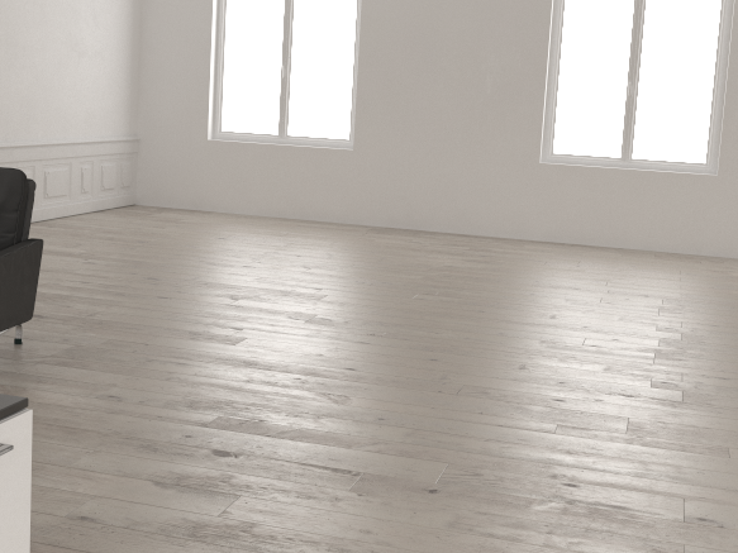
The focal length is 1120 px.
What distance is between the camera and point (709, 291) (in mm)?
9246

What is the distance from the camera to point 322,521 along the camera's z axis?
3858 millimetres

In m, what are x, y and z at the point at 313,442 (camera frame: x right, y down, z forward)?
(-0.23, 0.69, 4.71)

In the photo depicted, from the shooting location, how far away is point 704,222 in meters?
11.5

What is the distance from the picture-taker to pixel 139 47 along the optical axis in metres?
12.8

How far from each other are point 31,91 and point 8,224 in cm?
537

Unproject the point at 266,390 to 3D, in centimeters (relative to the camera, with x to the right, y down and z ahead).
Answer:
(-50, 55, 546)

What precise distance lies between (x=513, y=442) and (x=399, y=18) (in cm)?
793

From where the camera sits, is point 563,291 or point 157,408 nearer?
point 157,408

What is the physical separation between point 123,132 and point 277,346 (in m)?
6.97

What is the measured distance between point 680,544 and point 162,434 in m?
2.10

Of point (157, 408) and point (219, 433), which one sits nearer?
point (219, 433)

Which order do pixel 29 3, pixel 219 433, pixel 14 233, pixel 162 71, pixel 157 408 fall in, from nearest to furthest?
pixel 219 433, pixel 157 408, pixel 14 233, pixel 29 3, pixel 162 71

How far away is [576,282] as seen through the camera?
9.30 m

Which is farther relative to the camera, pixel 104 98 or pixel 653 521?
pixel 104 98

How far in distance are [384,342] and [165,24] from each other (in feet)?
24.0

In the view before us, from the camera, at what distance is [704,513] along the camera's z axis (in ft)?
13.7

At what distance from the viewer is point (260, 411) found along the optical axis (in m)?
5.10

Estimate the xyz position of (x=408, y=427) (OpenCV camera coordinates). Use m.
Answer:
(0.17, 0.67, 5.01)

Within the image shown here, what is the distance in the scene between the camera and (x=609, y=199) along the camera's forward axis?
11.7 meters

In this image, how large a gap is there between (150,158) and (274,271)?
4620 millimetres

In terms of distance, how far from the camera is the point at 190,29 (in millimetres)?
12638

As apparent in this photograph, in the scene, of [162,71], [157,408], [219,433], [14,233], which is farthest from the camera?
[162,71]
